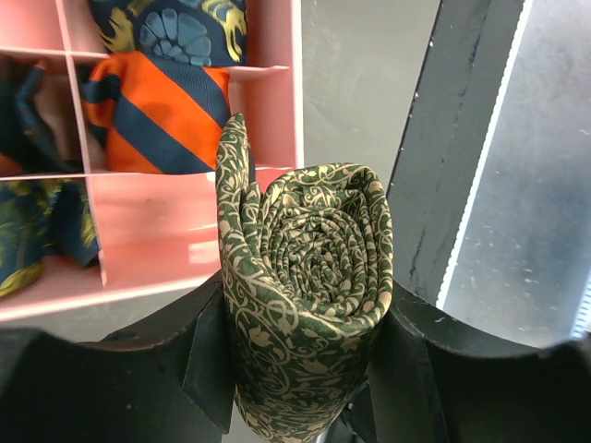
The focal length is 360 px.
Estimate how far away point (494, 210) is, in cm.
44.7
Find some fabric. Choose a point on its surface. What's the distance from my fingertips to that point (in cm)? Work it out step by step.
Where the fingertips would meet: at (302, 268), depth: about 14.9 cm
Fabric: at (307, 244), depth: about 11.5 cm
Ahead = object depth - fingertip depth = 11.5 - 14.9 = -3.4 cm
Right of the fingertips: about 0.1 cm
Down from the fingertips: about -1.2 cm
Total distance = sqrt(ahead^2 + right^2 + down^2) = sqrt((-3.4)^2 + 0.1^2 + (-1.2)^2) = 3.6 cm
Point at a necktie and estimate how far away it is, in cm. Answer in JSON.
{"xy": [46, 221], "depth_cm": 20.2}
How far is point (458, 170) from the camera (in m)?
0.406
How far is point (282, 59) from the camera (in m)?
0.222
